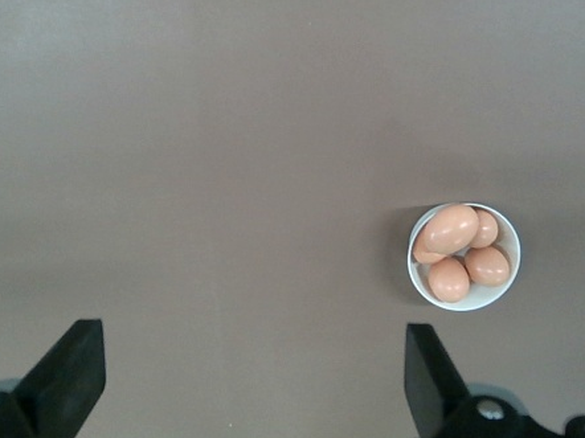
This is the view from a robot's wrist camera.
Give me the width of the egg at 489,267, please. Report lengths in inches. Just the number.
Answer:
1.7
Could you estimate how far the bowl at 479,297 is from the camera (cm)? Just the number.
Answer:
55.0
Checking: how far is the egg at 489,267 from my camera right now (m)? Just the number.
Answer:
0.535
